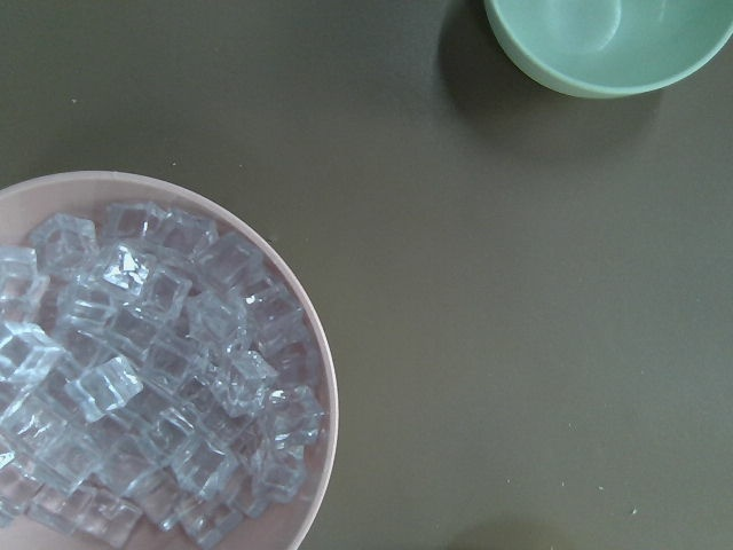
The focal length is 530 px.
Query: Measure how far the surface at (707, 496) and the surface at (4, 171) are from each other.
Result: 0.469 m
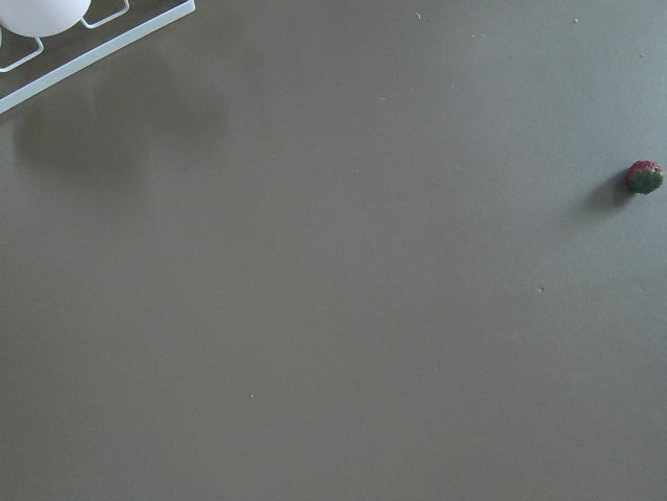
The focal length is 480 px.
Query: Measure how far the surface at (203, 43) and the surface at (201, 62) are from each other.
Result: 0.021 m
